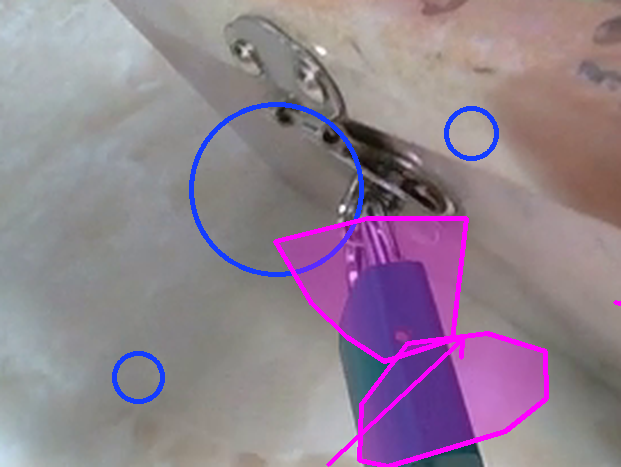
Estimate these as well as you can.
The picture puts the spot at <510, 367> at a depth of 0.15 m.
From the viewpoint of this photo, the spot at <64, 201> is 0.30 m away.
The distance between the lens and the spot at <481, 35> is 0.07 m.
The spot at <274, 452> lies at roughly 0.18 m from the camera.
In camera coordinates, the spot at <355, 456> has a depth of 0.16 m.
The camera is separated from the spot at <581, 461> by 0.14 m.
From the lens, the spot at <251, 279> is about 0.22 m away.
